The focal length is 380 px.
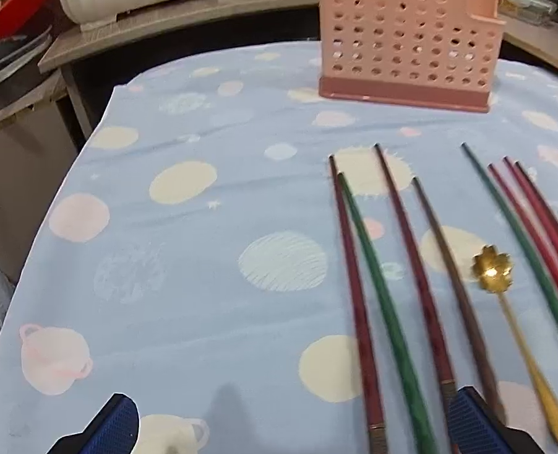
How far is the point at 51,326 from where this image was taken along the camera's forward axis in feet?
0.61

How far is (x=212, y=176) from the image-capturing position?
280 millimetres

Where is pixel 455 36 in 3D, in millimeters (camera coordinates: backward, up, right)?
(-307, 190, 165)

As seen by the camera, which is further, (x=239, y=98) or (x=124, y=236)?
(x=239, y=98)

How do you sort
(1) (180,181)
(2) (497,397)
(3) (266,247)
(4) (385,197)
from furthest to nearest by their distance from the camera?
1. (1) (180,181)
2. (4) (385,197)
3. (3) (266,247)
4. (2) (497,397)

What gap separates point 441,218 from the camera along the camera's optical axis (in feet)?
0.77

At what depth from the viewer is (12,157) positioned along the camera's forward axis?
605 mm

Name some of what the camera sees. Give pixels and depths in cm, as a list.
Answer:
- gold flower-bowl spoon [518, 337]: 16.4 cm
- pink perforated utensil holder [407, 40]: 31.9 cm

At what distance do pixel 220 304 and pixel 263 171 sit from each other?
11.9cm

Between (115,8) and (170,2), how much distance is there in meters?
0.12

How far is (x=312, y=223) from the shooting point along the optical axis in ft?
0.77

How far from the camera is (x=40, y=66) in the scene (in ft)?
1.59

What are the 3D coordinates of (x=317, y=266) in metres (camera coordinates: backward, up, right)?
(-0.210, -0.022, 0.021)

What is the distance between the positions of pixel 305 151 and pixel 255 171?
1.79 inches

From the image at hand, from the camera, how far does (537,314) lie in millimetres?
173

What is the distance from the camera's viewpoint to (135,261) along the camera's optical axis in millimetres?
222

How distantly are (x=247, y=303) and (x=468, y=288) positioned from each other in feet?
0.40

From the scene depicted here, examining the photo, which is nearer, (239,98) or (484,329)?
(484,329)
